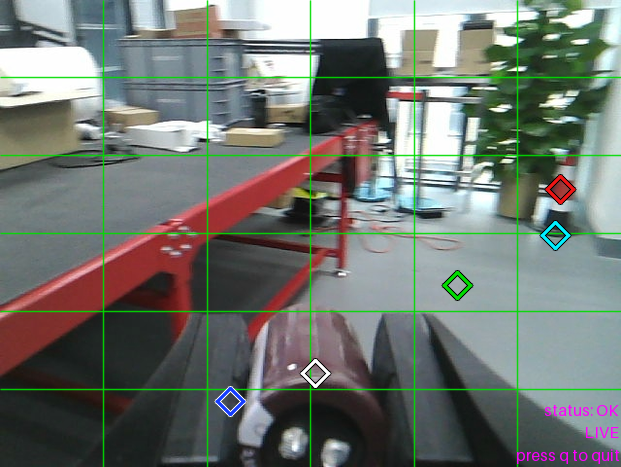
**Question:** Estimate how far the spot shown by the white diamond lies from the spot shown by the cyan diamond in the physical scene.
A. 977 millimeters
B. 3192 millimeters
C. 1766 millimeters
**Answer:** B

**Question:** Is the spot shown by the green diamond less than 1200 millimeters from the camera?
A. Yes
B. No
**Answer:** B

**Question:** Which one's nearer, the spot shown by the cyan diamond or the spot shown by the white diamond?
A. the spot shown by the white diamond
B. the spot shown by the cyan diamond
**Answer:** A

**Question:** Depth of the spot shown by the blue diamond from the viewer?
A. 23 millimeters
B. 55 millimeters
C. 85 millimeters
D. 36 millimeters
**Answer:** C

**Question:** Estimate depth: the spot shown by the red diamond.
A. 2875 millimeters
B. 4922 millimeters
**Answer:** A

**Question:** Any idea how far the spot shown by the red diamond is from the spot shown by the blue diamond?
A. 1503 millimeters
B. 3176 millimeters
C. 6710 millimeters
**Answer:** B

